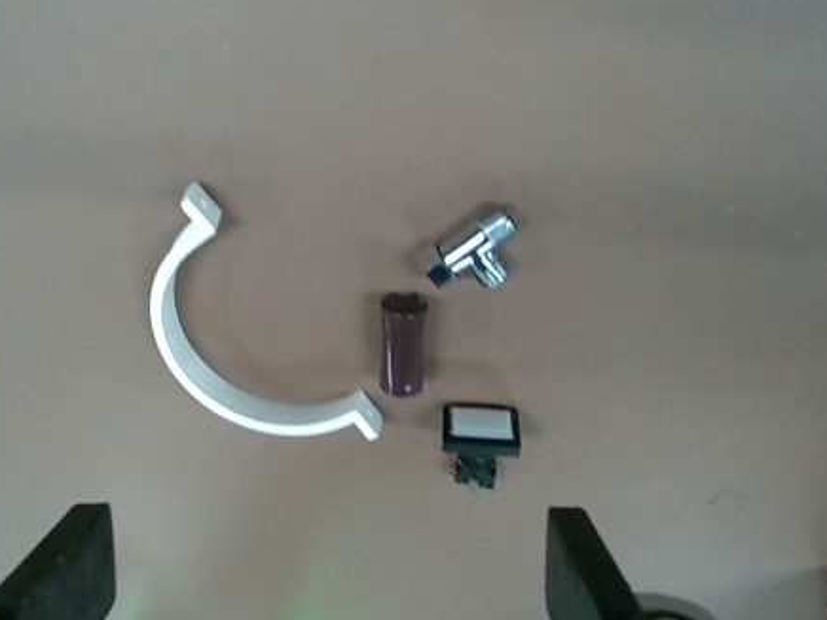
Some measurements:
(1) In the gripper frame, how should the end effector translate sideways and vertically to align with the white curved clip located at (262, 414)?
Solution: Left: 0.067 m, down: 0.064 m
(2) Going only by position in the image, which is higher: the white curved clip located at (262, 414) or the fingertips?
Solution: The white curved clip located at (262, 414)
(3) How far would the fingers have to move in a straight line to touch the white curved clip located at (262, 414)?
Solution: Roughly 0.340 m
